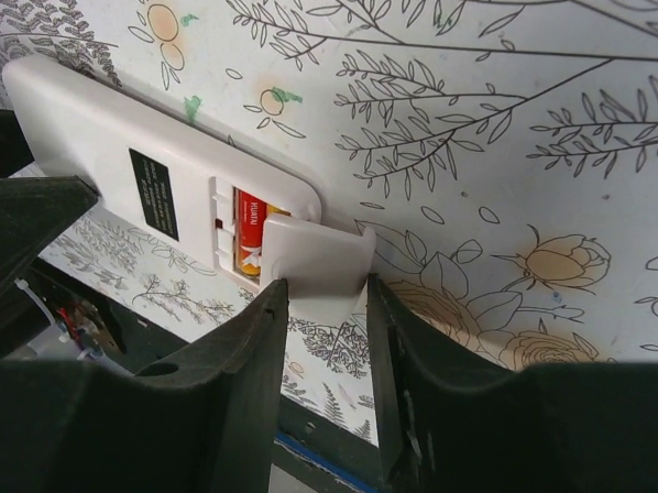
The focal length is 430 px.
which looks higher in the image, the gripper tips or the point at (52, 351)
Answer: the gripper tips
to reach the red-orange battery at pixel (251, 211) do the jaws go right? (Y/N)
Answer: N
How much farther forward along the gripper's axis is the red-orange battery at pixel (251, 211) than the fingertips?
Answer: 14 millimetres
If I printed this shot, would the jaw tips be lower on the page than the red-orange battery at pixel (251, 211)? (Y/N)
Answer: Y
